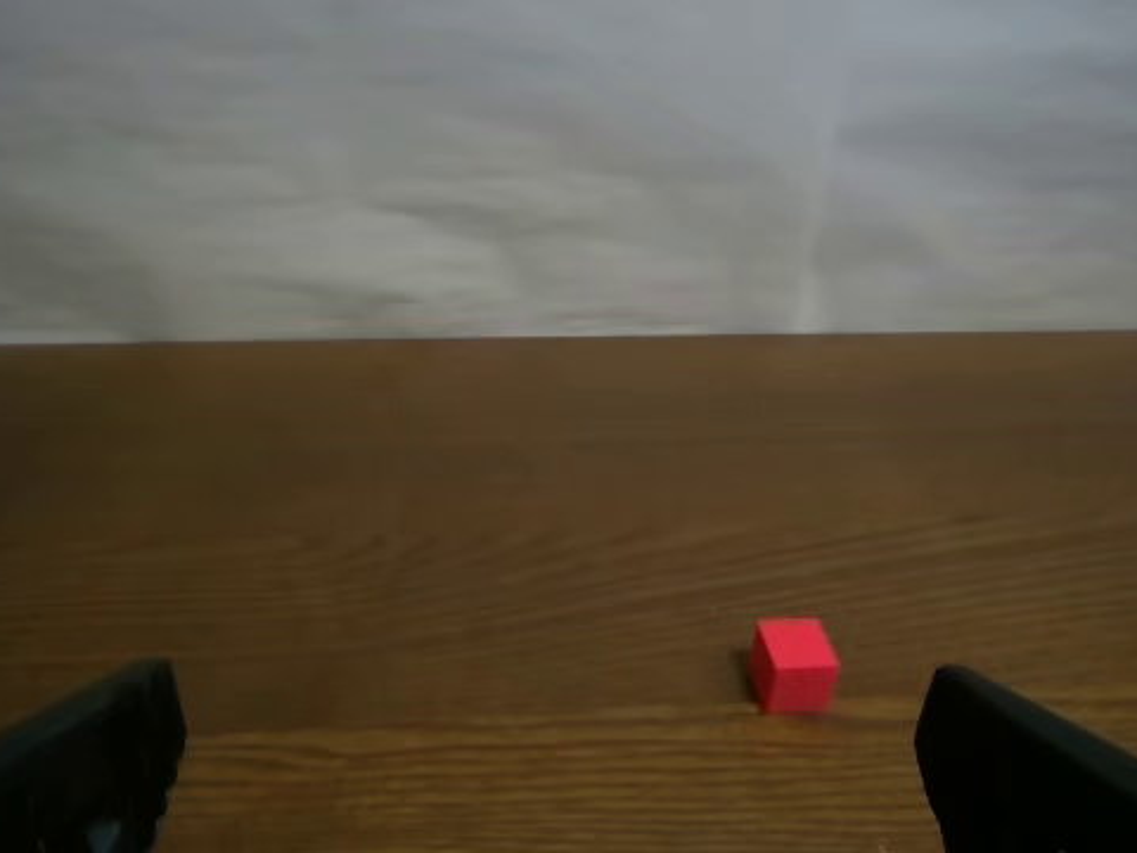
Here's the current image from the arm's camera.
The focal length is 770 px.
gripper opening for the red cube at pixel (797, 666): 34 mm
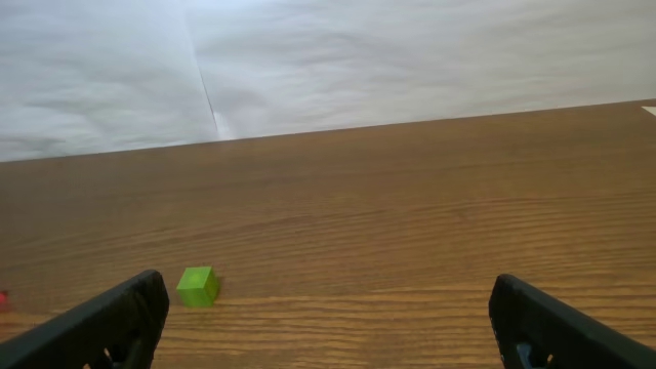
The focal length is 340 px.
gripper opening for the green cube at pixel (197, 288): 38 mm
